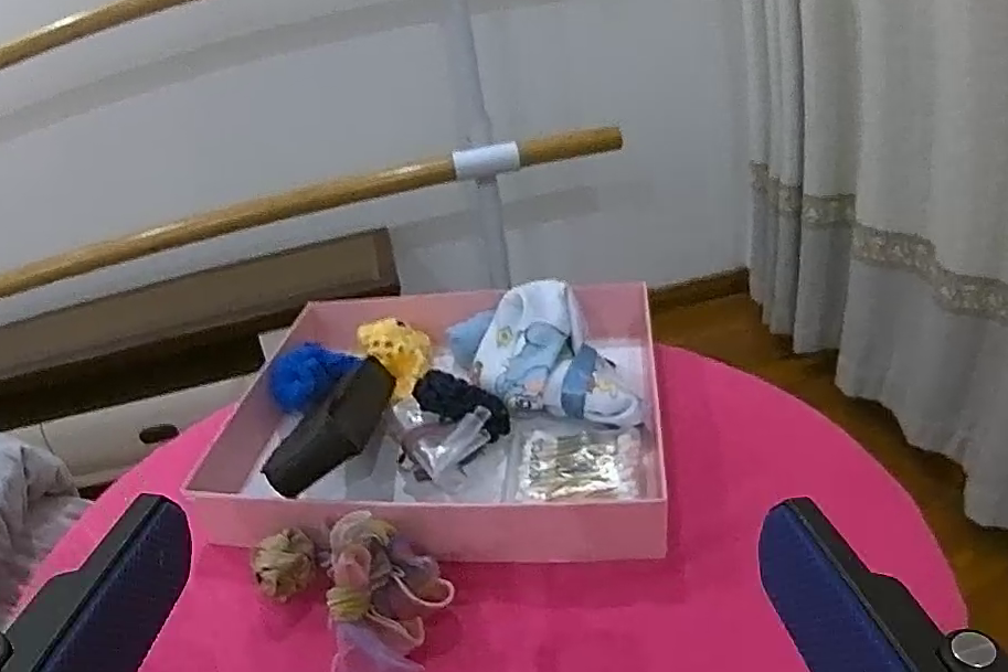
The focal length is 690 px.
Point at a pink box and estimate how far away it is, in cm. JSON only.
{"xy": [434, 531], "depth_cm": 33.9}
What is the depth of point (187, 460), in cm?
46.9
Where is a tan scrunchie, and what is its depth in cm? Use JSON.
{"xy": [284, 560], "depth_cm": 33.2}
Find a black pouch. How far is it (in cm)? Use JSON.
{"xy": [328, 443], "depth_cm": 34.5}
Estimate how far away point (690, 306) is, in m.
1.861
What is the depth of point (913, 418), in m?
1.143
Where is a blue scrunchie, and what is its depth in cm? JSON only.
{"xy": [301, 372], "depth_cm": 47.4}
